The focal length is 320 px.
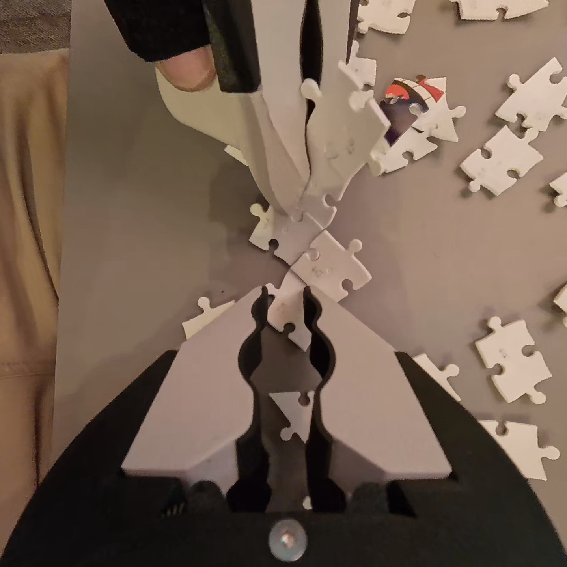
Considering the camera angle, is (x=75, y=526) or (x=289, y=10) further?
(x=289, y=10)

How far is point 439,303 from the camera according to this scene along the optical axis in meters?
0.152

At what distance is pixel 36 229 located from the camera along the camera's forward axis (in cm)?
20.0

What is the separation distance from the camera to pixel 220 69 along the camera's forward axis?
102 mm

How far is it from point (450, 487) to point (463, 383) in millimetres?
102

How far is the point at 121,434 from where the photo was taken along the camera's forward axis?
0.067 metres

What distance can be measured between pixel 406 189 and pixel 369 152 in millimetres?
64

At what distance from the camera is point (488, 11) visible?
0.596 ft

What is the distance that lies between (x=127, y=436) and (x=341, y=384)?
0.052 m

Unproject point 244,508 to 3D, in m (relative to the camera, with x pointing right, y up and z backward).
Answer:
(-0.018, -0.106, -0.136)

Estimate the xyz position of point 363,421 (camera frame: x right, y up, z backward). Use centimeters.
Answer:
(1.9, -3.3, -7.0)

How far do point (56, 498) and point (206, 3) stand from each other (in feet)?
0.375

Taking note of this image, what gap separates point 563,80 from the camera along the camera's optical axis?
0.555 feet

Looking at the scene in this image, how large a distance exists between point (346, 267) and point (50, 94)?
21.2 cm

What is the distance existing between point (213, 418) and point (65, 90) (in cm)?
24.0

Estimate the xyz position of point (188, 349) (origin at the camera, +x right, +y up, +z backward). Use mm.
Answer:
(-28, -21, -93)

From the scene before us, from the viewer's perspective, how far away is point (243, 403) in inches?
2.93

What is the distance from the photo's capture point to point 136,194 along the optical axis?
176mm

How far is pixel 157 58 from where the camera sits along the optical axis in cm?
10.8
